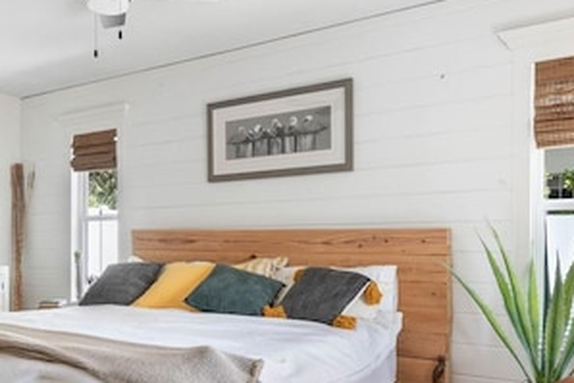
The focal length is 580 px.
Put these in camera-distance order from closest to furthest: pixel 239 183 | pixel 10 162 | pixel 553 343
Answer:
pixel 553 343
pixel 239 183
pixel 10 162

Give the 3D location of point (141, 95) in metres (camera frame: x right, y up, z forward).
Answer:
(-1.27, 0.82, 4.99)

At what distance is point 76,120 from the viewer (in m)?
5.32

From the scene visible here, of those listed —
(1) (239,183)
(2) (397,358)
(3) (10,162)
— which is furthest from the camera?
(3) (10,162)

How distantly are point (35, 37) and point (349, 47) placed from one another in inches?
87.9

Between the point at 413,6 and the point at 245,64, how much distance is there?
1.24 metres

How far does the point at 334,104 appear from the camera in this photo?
13.8 ft

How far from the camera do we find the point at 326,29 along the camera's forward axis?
4.32 metres

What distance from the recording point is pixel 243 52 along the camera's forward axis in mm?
4589

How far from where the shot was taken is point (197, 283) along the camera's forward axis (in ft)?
12.2

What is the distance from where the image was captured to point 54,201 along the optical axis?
5426mm

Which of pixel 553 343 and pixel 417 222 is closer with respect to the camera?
pixel 553 343

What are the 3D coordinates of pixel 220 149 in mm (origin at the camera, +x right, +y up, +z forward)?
(-537, 322, 4570)

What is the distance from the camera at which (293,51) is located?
14.5 feet

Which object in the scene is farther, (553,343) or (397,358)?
(397,358)

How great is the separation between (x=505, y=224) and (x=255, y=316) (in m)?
1.56

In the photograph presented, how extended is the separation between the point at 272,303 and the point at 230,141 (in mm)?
1548

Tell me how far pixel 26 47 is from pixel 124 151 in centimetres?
117

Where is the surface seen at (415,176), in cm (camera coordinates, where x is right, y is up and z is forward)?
(78, 8, 394)

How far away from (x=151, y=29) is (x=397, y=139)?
1846mm

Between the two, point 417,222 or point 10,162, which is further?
point 10,162

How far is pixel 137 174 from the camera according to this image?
495cm

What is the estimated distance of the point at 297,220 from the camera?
4.26 m
